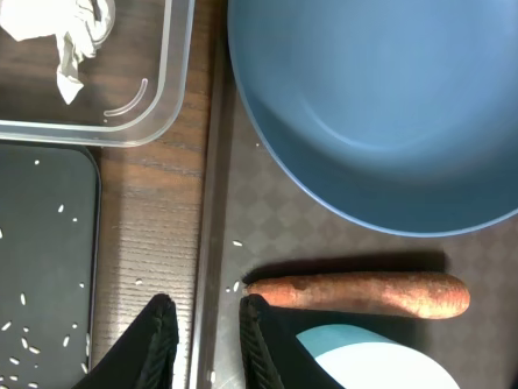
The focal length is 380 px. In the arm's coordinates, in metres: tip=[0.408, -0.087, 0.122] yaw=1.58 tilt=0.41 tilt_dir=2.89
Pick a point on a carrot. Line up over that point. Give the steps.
Carrot: at (414, 295)
Where the gripper would land: (178, 224)
Gap right in the picture ≈ 0.133 m
Gap up in the picture ≈ -0.037 m
Picture right, in the arm's axes = (cos(yaw), sin(yaw)) = (cos(1.58), sin(1.58)) = (-0.009, 1.000)
Picture up, in the arm's axes = (-sin(yaw), cos(yaw)) = (-1.000, -0.009)
Move = gap right · picture right + gap up · picture up = 0.133 · (-0.009, 1.000) + (-0.037) · (-1.000, -0.009) = (0.036, 0.133) m
Goal = tip + move = (0.408, -0.087) + (0.036, 0.133) = (0.444, 0.046) m
Distance to move = √(0.036² + 0.133²) = 0.138 m
Lined up already (within 0.02 m)? 0.138 ≥ 0.02, so no
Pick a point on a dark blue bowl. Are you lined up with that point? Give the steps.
Dark blue bowl: at (404, 64)
Where the gripper would land: (178, 224)
Gap right in the picture ≈ 0.135 m
Gap up in the picture ≈ 0.096 m
Picture right, in the arm's axes = (cos(yaw), sin(yaw)) = (cos(1.58), sin(1.58)) = (-0.009, 1.000)
Picture up, in the arm's axes = (-sin(yaw), cos(yaw)) = (-1.000, -0.009)
Move = gap right · picture right + gap up · picture up = 0.135 · (-0.009, 1.000) + 0.096 · (-1.000, -0.009) = (-0.097, 0.134) m
Goal = tip + move = (0.408, -0.087) + (-0.097, 0.134) = (0.311, 0.047) m
Distance to move = √((-0.097)² + 0.134²) = 0.165 m
Lined up (within 0.02 m)? 0.165 ≥ 0.02, so no
